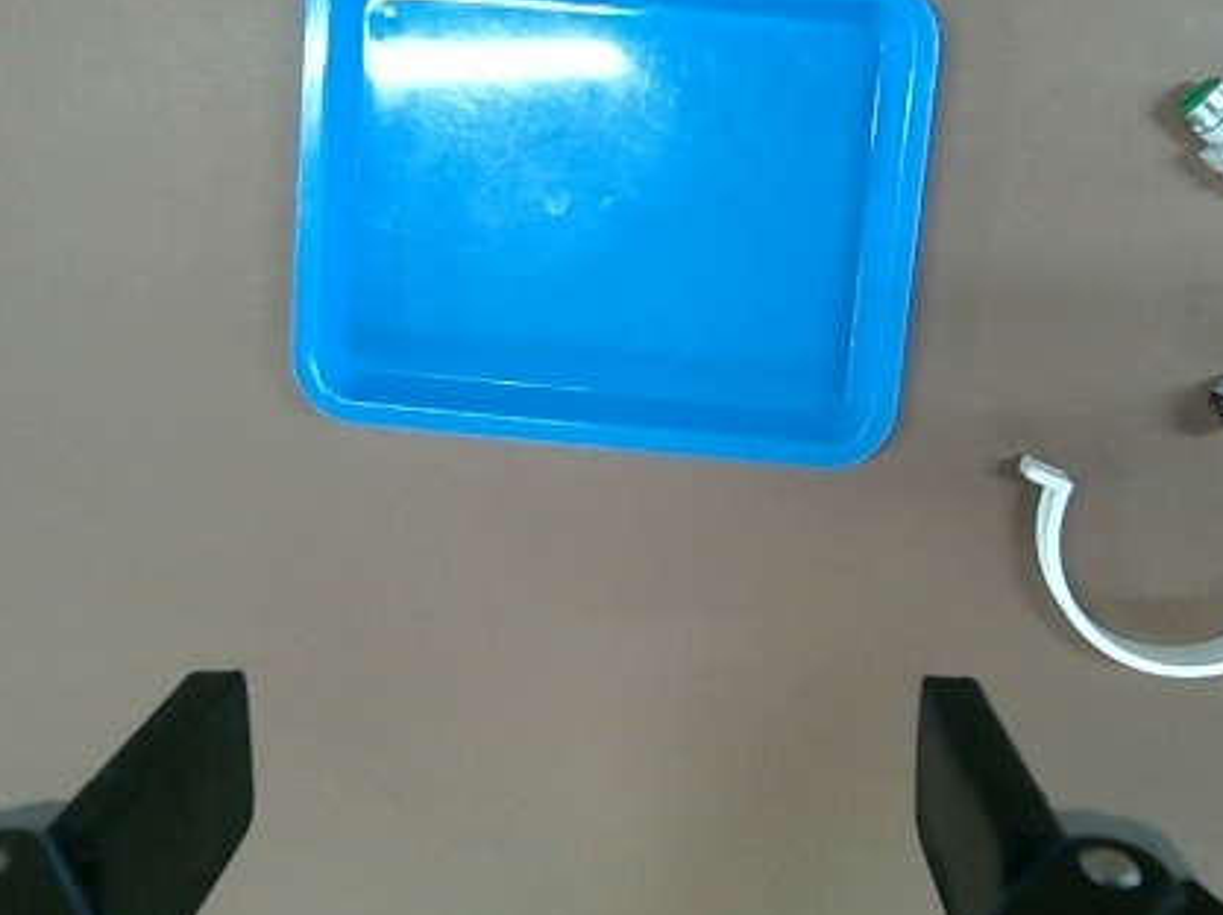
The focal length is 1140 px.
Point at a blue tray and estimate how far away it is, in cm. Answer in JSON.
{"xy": [608, 183], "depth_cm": 63.0}
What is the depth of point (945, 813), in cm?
13.6
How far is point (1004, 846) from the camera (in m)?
0.114
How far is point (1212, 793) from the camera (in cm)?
66.7
